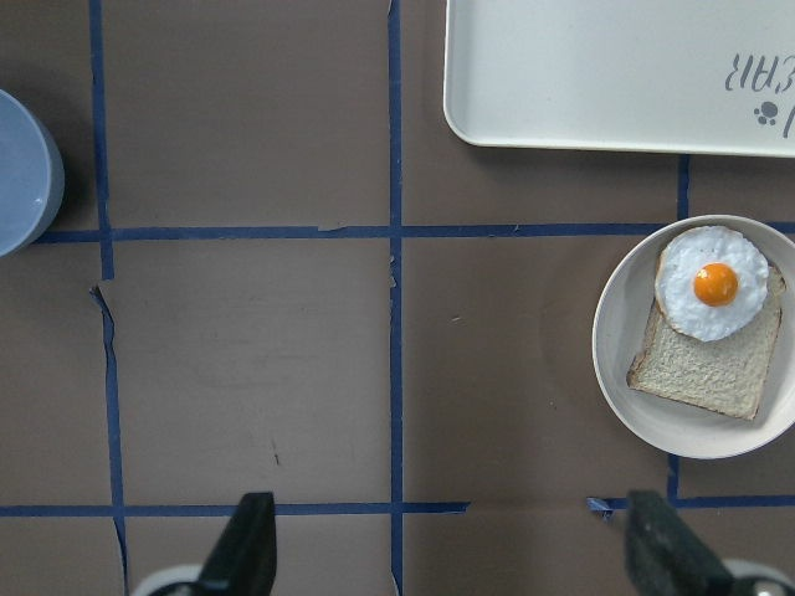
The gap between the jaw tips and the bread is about 398mm.
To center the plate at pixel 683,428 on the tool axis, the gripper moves 222mm right and 86mm down.
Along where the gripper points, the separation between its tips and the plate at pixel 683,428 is 315mm.
